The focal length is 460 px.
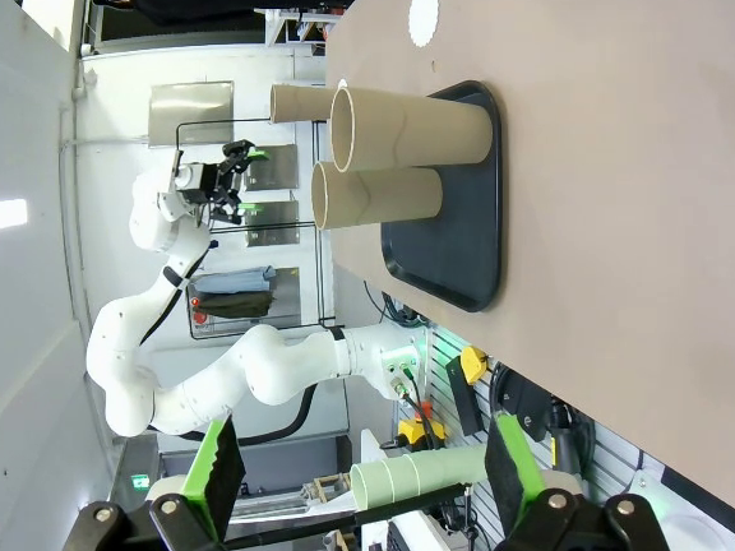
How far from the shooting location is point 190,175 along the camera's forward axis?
766 mm

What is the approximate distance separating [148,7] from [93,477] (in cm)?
401.4

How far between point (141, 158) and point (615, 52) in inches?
173.65

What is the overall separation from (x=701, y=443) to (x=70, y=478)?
4297 mm

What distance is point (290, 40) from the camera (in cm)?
384.2

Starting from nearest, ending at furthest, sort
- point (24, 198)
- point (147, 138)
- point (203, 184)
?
point (203, 184) < point (24, 198) < point (147, 138)

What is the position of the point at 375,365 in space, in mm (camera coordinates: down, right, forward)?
(196, 19, 1002)

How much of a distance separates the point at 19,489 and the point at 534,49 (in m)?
3.545

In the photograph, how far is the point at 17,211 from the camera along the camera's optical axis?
274.8 centimetres

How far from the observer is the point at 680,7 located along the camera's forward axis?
0.225 m

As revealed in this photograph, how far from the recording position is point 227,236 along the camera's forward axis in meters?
4.095

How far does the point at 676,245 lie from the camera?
27.0 cm

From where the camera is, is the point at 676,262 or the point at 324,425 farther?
the point at 324,425

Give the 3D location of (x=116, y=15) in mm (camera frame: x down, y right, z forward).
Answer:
(-2714, -2539, 3753)

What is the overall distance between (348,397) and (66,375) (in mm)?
2787

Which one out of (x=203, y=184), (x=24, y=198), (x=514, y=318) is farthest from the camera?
(x=24, y=198)

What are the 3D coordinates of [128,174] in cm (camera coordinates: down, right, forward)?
(-98.2, -224.8, 391.7)

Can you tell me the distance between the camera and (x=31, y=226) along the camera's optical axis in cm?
298.7

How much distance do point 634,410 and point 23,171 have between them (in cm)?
393.1

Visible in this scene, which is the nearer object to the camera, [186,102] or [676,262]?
[676,262]

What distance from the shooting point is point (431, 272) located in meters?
0.638

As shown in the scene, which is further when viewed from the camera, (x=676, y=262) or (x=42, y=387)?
(x=42, y=387)

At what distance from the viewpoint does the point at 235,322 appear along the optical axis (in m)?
4.211
